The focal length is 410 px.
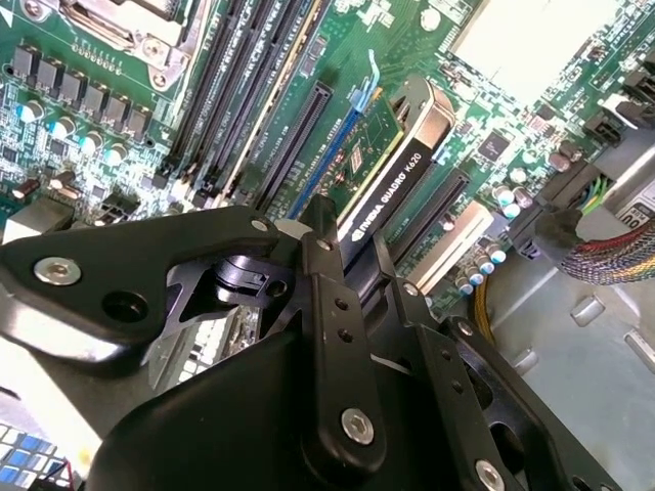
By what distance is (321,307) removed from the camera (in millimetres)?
87

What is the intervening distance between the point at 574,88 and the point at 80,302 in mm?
211

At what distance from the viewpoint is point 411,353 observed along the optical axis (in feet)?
0.312

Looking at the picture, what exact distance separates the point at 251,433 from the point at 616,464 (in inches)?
5.89

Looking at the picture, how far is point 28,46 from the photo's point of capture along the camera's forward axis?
178mm

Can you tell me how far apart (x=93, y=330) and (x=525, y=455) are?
3.53 inches

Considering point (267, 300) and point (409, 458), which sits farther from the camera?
point (267, 300)

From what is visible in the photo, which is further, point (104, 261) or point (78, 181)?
point (78, 181)

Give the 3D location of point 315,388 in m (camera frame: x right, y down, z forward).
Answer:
(-0.002, 0.024, 0.067)

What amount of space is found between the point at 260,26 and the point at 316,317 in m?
0.143

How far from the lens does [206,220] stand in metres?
0.099

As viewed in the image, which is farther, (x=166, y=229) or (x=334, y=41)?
(x=334, y=41)

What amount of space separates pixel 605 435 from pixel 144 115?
0.769ft

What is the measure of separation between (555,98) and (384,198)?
115 mm

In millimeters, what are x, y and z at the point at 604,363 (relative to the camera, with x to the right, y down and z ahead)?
(112, 48, 162)

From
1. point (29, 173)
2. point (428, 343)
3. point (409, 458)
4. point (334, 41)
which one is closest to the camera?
point (409, 458)

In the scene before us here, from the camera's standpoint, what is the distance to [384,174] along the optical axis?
0.133 metres

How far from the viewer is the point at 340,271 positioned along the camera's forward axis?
108 millimetres

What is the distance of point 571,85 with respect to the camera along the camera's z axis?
18.4 cm

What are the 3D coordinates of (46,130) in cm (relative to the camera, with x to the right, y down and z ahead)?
(-13.9, -5.7, 20.0)

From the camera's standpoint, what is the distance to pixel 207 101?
0.190m

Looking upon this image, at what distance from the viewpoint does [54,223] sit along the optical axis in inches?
8.22

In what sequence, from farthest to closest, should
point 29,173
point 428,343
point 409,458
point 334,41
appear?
point 29,173
point 334,41
point 428,343
point 409,458
